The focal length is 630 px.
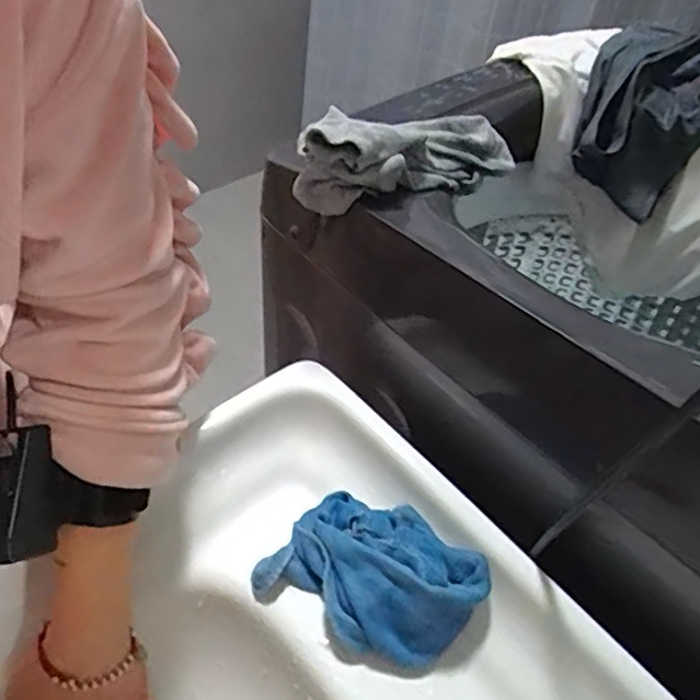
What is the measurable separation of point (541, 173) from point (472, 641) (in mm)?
528

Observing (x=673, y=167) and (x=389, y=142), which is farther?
(x=673, y=167)

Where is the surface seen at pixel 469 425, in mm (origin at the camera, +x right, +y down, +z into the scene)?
(95, 60, 522)

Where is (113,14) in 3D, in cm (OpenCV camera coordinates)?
(-9.8, -13.9, 24.5)

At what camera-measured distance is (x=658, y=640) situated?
1.421ft

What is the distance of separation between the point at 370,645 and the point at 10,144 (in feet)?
1.178

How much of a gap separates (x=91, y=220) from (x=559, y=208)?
2.146 ft

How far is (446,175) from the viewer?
542 millimetres

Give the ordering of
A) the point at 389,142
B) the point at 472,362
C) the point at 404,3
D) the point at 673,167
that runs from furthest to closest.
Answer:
1. the point at 404,3
2. the point at 673,167
3. the point at 472,362
4. the point at 389,142

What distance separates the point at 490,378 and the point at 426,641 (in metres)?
0.205

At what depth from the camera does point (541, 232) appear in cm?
87.0

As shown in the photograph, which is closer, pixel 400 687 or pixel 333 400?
pixel 400 687

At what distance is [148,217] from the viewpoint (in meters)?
0.343

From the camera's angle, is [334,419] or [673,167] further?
[673,167]

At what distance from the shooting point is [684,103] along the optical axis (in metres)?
0.675

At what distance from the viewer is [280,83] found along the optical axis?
1799mm

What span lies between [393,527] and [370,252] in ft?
0.849

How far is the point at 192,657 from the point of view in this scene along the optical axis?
0.462 metres

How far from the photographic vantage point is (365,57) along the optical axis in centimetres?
143.6

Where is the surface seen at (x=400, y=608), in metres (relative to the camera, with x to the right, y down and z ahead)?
(0.031, 0.162, 0.416)

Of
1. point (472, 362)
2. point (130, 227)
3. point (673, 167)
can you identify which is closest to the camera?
point (130, 227)

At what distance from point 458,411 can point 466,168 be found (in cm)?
21.1

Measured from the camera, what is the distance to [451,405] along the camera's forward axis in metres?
0.528
